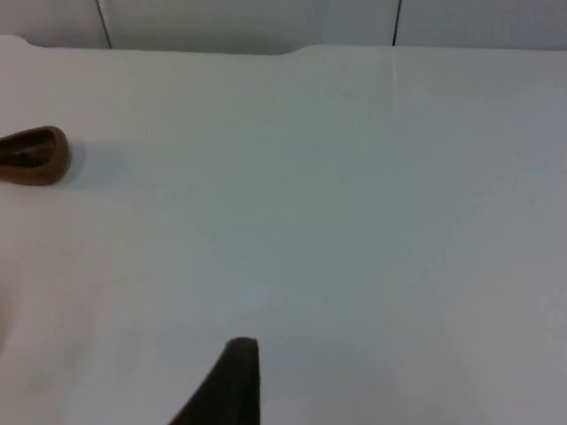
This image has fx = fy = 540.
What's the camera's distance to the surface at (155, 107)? 0.665 metres
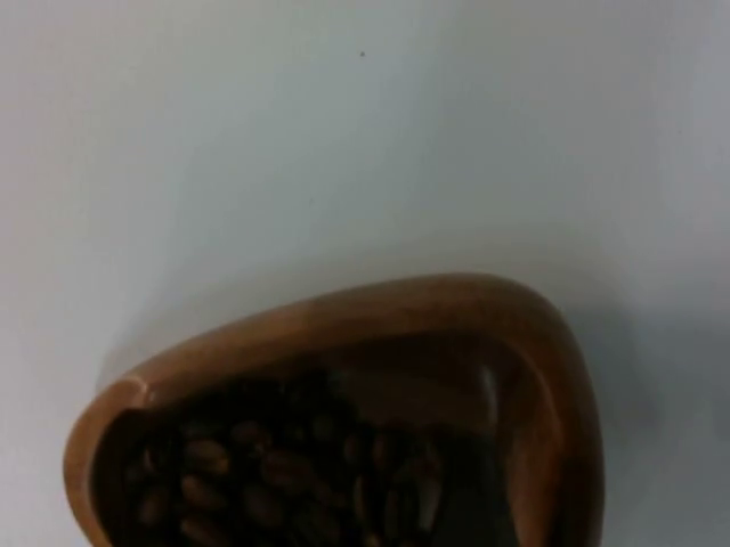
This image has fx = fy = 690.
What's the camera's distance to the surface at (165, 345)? 0.145 metres
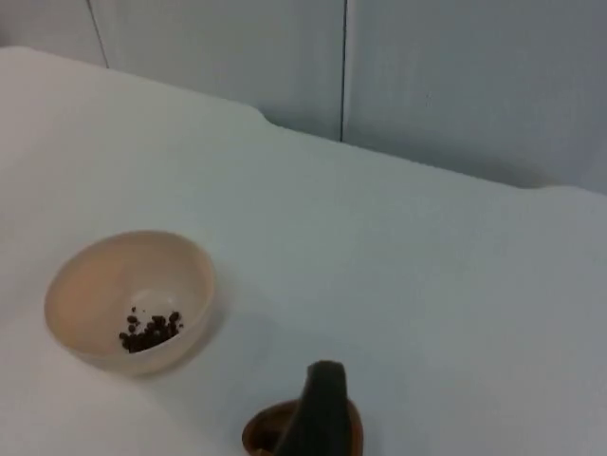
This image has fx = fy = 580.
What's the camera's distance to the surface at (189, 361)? 0.535 metres
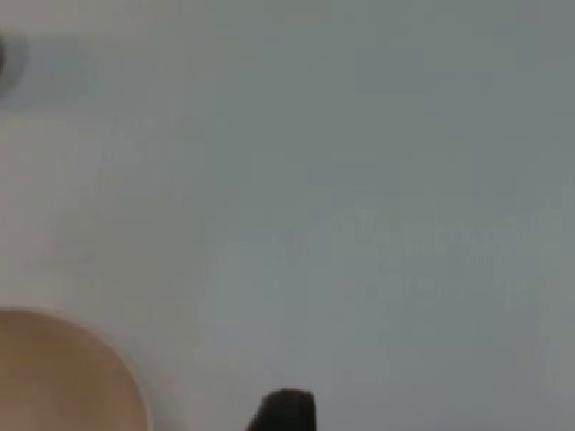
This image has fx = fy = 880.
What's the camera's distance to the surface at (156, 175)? 0.533 metres
